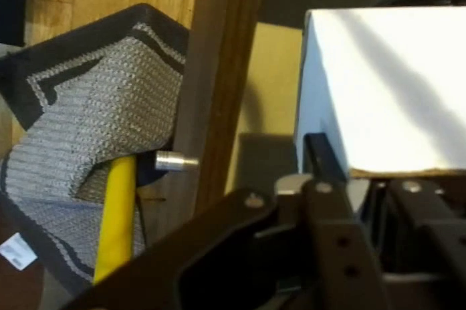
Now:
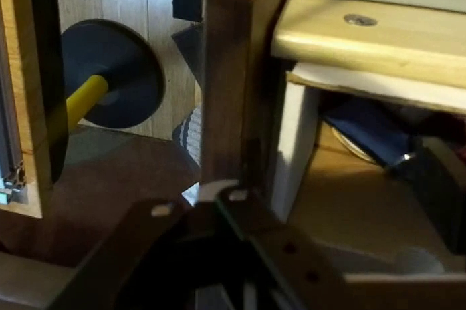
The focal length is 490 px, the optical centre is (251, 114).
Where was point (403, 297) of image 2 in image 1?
on the gripper
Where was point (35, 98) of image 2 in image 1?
out of view
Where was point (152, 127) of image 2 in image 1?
out of view
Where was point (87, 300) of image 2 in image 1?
on the gripper
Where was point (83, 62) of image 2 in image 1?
out of view
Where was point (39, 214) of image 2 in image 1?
out of view
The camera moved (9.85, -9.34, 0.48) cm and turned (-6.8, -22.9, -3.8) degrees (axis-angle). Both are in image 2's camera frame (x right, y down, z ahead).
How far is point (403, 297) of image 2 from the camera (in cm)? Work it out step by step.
In image 1: it moves with the camera, so can't triangulate
Depth by eye ≈ 9.2 cm
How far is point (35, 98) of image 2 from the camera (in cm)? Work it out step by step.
In image 1: out of view, so can't triangulate
Depth by eye ≈ 54.4 cm
